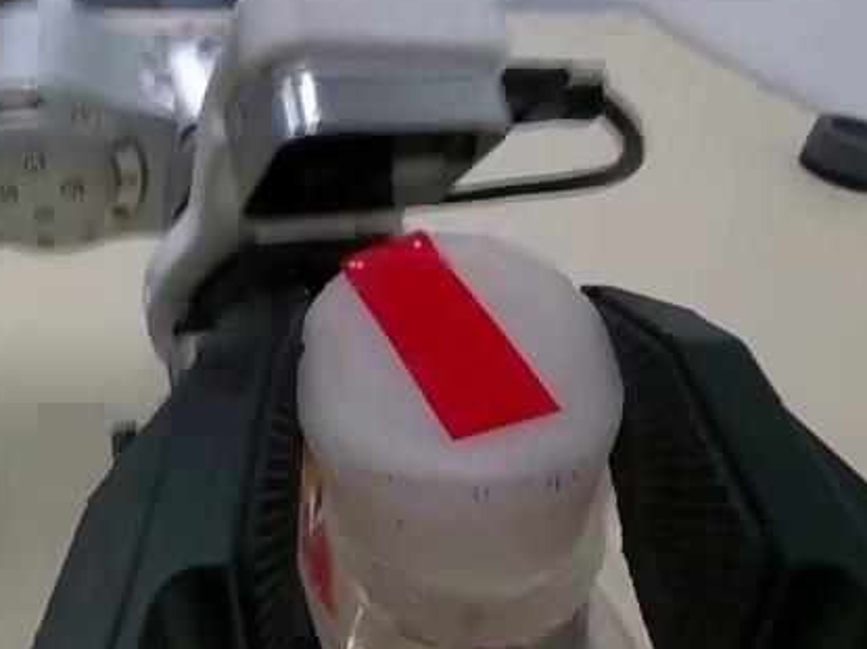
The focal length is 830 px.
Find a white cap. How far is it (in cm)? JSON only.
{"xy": [466, 537], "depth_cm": 7.9}
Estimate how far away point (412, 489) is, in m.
0.077
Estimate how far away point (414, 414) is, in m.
0.079
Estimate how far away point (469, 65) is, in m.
0.133
